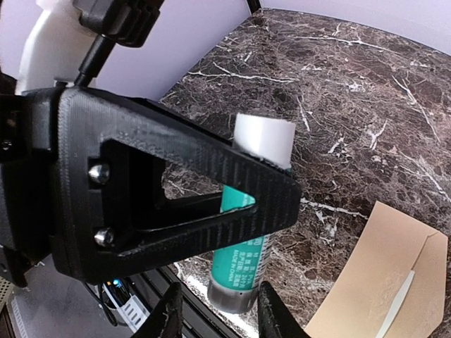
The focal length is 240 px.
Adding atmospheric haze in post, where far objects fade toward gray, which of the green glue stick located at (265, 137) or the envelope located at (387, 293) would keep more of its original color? the green glue stick
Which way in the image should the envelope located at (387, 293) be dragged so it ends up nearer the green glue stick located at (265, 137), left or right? left
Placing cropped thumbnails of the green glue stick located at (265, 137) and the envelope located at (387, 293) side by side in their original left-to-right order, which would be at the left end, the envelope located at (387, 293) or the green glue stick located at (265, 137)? the green glue stick
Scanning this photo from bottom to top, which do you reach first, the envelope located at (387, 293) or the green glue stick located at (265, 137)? the envelope
